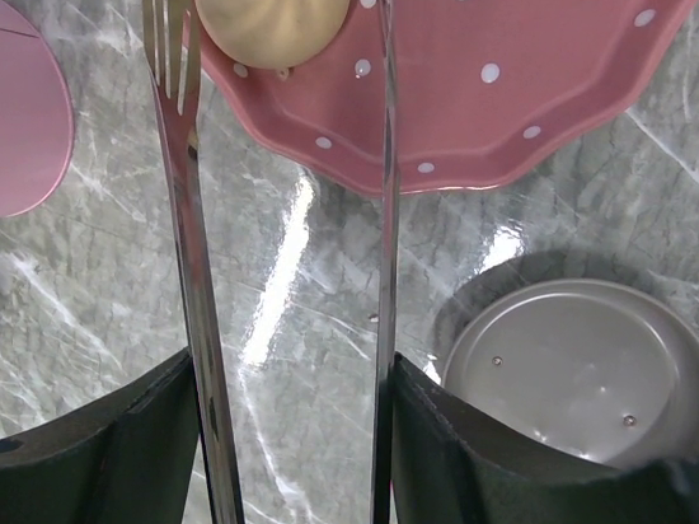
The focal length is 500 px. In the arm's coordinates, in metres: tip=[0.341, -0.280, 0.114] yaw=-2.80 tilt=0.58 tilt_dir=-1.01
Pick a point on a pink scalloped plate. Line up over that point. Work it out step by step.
Pink scalloped plate: at (508, 73)
Spot straight below the gripper: (333, 271)
Error right in the image ≈ 0.070 m
Error up in the image ≈ 0.087 m
Image right, in the arm's axes = (cos(yaw), sin(yaw)) = (cos(-2.80), sin(-2.80)) = (-0.942, -0.335)
Image up, in the arm's axes = (-sin(yaw), cos(yaw)) = (0.335, -0.942)
Move = error right × image right + error up × image up = 0.070 × (-0.942, -0.335) + 0.087 × (0.335, -0.942) = (-0.037, -0.105) m
New position = tip + move = (0.341, -0.280) + (-0.037, -0.105) = (0.304, -0.385) m
Length of the move = √((-0.037)² + (-0.105)²) = 0.111 m
Lined up to begin with (within 0.02 m)? 0.111 ≥ 0.02, so no
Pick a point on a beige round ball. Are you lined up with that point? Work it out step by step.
Beige round ball: at (268, 29)
Spot straight below the gripper: (333, 271)
Error right in the image ≈ -0.019 m
Error up in the image ≈ 0.099 m
Image right, in the arm's axes = (cos(yaw), sin(yaw)) = (cos(-2.80), sin(-2.80)) = (-0.942, -0.335)
Image up, in the arm's axes = (-sin(yaw), cos(yaw)) = (0.335, -0.942)
Move = error right × image right + error up × image up = -0.019 × (-0.942, -0.335) + 0.099 × (0.335, -0.942) = (0.051, -0.087) m
New position = tip + move = (0.341, -0.280) + (0.051, -0.087) = (0.392, -0.367) m
Length of the move = √(0.051² + (-0.087)²) = 0.101 m
Lined up (within 0.02 m)? 0.101 ≥ 0.02, so no
